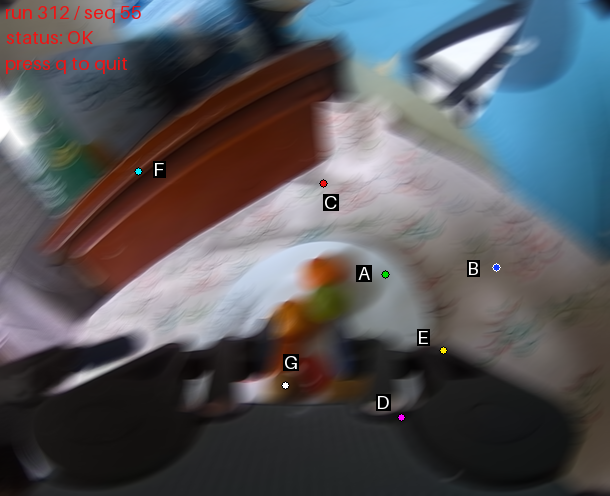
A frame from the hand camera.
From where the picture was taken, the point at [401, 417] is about 5.4 cm away.
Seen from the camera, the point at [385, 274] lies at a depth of 22.3 cm.
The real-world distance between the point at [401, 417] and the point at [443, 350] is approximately 3.5 cm.
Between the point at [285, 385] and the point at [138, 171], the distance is 27.8 cm.
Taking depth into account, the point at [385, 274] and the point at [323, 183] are 16.1 cm apart.
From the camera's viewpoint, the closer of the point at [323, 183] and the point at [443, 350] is the point at [443, 350].
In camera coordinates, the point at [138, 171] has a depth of 28.3 cm.
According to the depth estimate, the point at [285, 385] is 18.1 cm from the camera.
